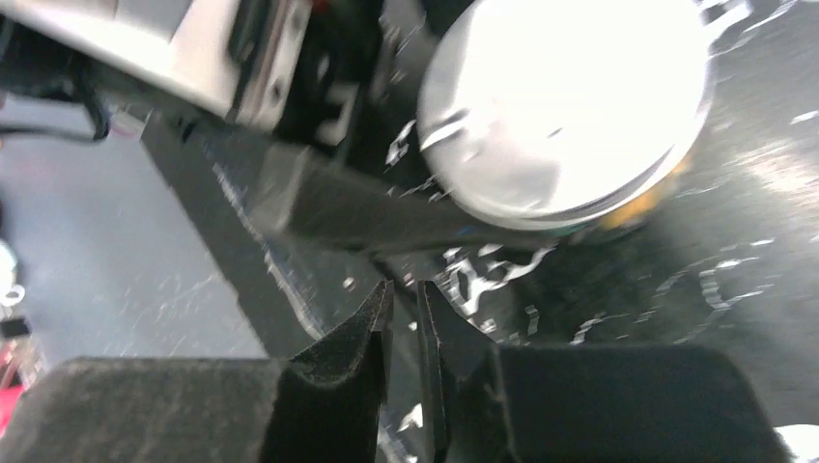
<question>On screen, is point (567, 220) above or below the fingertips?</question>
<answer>Above.</answer>
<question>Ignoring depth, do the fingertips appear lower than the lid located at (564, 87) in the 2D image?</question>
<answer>Yes.</answer>
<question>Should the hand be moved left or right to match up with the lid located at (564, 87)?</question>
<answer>Right.</answer>
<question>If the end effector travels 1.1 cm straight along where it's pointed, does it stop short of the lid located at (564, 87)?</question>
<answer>Yes.</answer>
